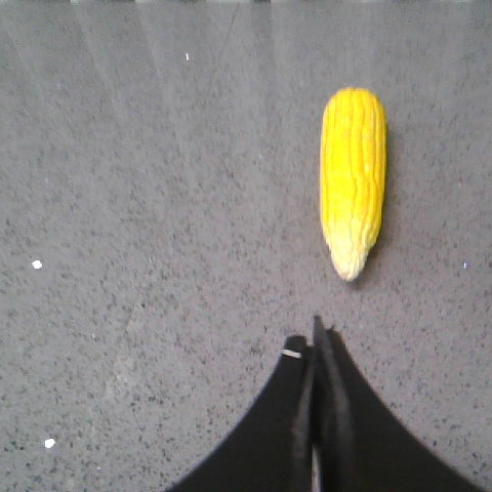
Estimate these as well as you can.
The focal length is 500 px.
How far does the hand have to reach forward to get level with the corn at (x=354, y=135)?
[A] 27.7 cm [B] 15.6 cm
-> [A] 27.7 cm
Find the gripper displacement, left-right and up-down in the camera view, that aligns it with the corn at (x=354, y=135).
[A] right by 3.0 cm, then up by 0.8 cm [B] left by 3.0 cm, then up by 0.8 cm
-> [A] right by 3.0 cm, then up by 0.8 cm
